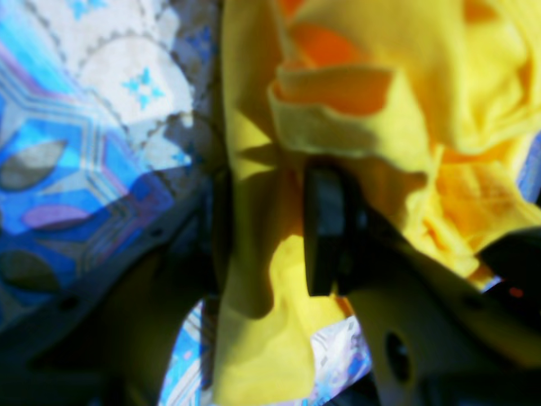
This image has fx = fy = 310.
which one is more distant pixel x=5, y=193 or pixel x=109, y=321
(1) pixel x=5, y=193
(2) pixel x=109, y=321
(1) pixel x=5, y=193
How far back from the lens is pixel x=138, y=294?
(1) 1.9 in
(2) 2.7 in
(2) 2.7 in
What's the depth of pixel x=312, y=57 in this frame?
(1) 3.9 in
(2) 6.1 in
(1) 3.9 in
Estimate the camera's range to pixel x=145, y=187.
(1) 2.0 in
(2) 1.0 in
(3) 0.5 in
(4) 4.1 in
(4) 4.1 in
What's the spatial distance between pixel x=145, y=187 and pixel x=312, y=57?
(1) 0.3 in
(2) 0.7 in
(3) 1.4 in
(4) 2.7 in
(4) 2.7 in
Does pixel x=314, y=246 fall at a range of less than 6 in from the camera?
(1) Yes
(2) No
(1) Yes
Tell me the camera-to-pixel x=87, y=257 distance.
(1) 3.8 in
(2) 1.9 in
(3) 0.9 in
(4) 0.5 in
(1) 3.8 in
